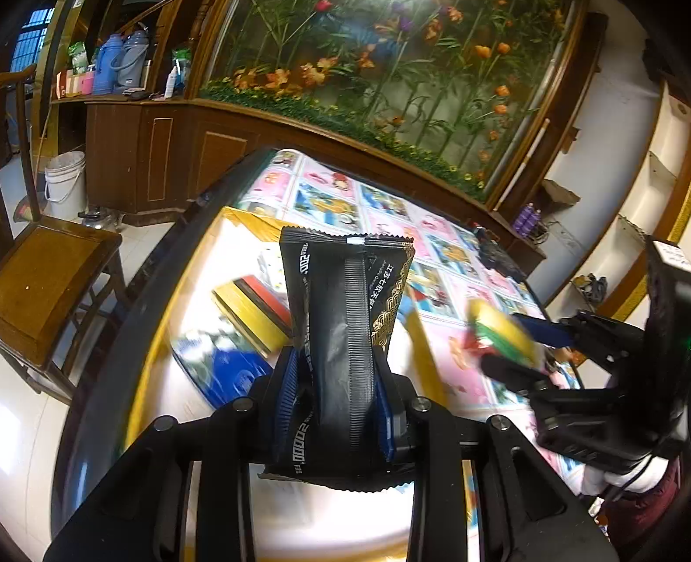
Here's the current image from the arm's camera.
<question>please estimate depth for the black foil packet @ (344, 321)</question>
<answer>approx. 0.099 metres</answer>
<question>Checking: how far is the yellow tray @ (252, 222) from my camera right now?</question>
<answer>approx. 0.282 metres</answer>
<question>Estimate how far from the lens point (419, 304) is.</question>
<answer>approx. 0.369 metres</answer>
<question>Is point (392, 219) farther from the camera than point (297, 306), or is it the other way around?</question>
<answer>point (392, 219)</answer>
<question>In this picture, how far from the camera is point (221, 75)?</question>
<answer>approx. 0.923 metres</answer>
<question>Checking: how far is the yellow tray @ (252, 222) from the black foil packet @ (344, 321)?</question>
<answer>approx. 0.224 metres</answer>
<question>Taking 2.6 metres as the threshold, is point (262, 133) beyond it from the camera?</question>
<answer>no</answer>
